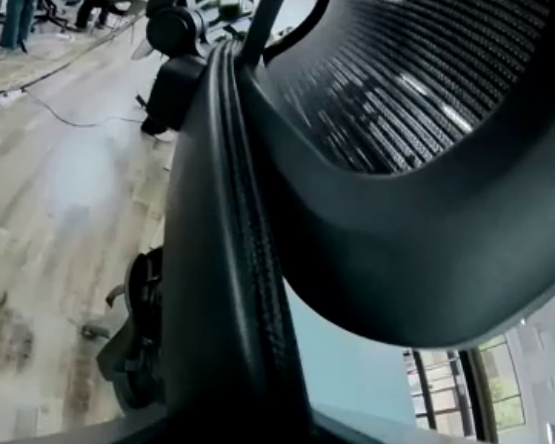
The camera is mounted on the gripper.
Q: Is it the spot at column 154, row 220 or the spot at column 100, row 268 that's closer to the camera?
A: the spot at column 100, row 268
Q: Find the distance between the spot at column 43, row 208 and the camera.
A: 0.907 meters
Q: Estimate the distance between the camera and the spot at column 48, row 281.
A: 0.722 meters
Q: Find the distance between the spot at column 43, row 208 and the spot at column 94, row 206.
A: 0.282 meters
